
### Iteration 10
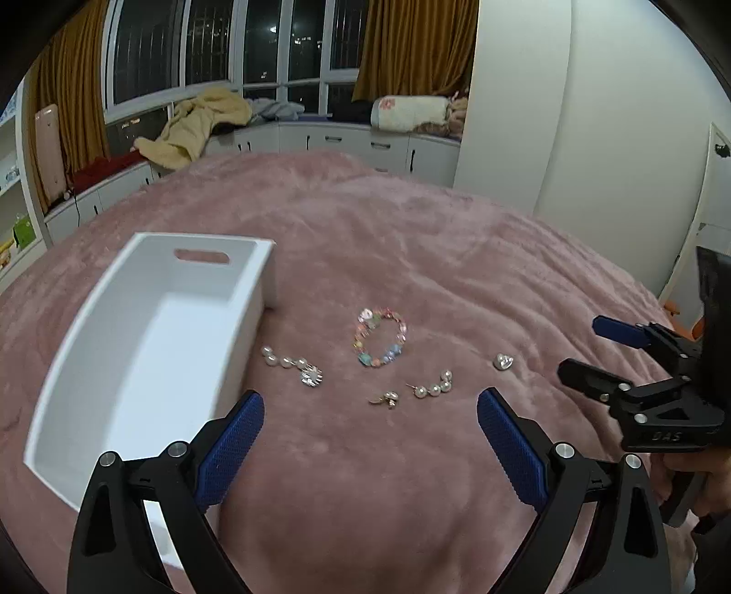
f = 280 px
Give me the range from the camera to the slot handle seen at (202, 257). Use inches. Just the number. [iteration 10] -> 11.4
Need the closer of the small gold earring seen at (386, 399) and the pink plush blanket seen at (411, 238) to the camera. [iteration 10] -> small gold earring

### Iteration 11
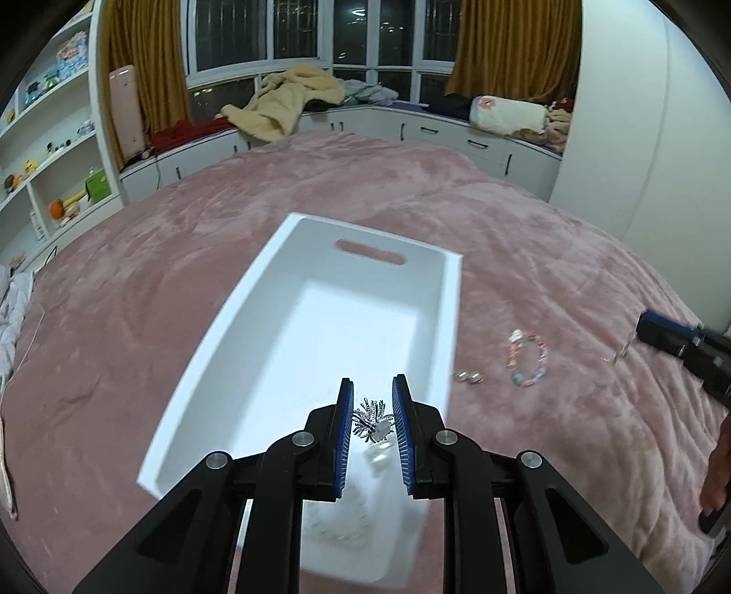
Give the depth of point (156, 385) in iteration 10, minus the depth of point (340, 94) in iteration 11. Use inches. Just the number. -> -50.8
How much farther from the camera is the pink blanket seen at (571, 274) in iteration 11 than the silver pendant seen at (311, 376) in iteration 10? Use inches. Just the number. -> 5.6

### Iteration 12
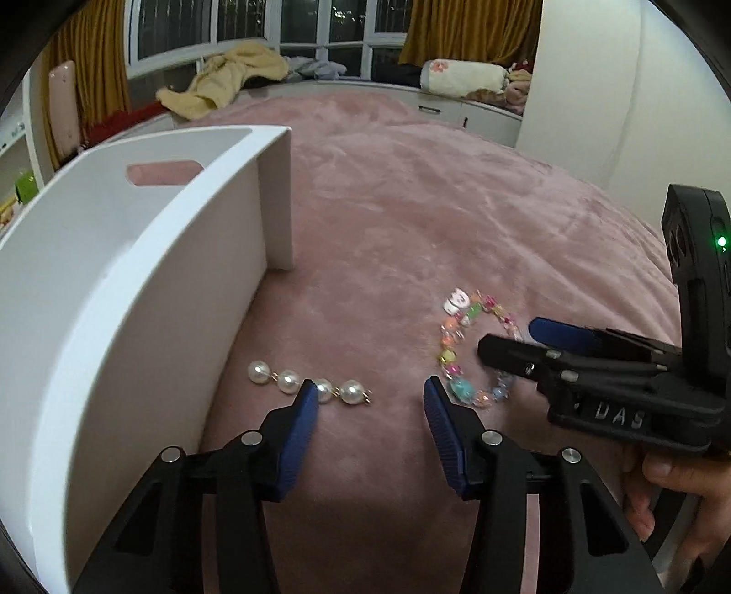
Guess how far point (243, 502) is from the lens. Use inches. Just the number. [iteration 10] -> 7.1
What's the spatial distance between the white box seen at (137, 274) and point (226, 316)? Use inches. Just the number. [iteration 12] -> 3.1
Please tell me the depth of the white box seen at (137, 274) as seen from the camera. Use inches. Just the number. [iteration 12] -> 2.0
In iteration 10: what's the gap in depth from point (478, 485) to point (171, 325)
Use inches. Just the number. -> 3.7
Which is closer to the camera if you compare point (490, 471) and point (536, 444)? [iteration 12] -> point (490, 471)
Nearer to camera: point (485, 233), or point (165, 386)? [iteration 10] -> point (165, 386)
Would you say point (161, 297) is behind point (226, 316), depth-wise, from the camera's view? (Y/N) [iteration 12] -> N
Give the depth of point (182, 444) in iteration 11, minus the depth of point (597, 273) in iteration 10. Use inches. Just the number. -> -11.4
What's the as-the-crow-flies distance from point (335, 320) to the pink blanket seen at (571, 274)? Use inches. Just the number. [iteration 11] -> 17.0
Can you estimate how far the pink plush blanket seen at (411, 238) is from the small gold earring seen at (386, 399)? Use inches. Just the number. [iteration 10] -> 12.3
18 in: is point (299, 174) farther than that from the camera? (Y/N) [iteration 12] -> N
